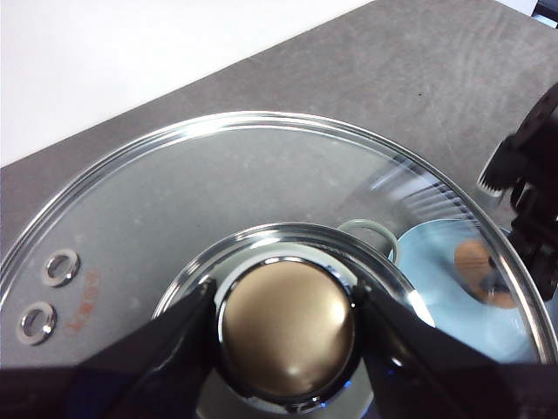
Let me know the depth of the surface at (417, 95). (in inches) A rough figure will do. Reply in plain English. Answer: The camera is separated from the surface at (417, 95) by 28 inches.
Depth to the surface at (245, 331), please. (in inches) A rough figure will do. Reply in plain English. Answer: Relative to the camera, the surface at (245, 331) sits at a depth of 4 inches.
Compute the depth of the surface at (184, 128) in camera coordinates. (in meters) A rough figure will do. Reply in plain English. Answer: The estimated depth of the surface at (184, 128) from the camera is 0.22 meters.
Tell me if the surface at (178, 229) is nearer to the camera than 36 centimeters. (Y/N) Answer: N
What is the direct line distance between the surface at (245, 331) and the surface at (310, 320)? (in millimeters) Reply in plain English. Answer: The distance of the surface at (245, 331) from the surface at (310, 320) is about 18 millimeters.
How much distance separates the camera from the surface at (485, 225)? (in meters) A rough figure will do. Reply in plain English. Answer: The distance from the camera to the surface at (485, 225) is 0.19 meters.
